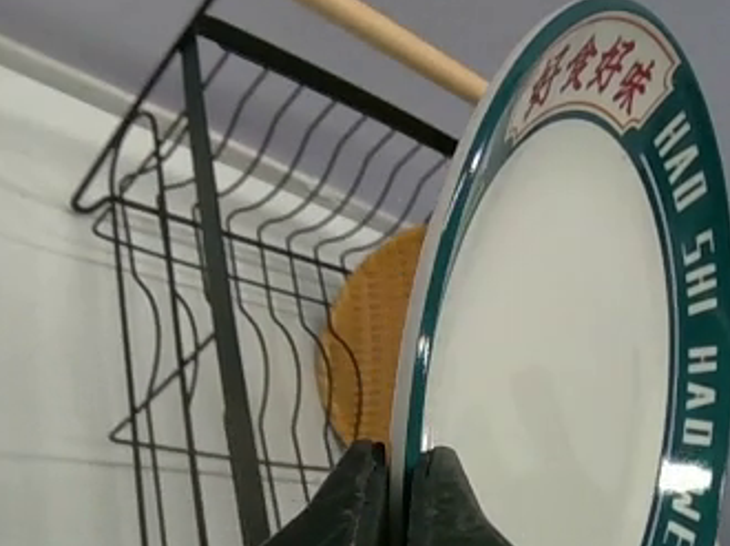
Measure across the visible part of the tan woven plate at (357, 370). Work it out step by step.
Real span ≈ 13.7 cm
Edges: (346, 440), (379, 248)
Span in pixels = sqrt((379 - 346)^2 + (440 - 248)^2) = 195 px
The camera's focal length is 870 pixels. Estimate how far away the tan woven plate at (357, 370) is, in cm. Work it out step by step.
Depth = focal length * real span / span in pixels = 870 * 13.7 / 195 = 61.1 cm
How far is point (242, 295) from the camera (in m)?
0.60
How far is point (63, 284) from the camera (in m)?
0.49
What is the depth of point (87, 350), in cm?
48.5
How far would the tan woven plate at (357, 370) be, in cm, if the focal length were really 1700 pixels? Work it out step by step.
Depth = focal length * real span / span in pixels = 1700 * 13.7 / 195 = 119.4 cm
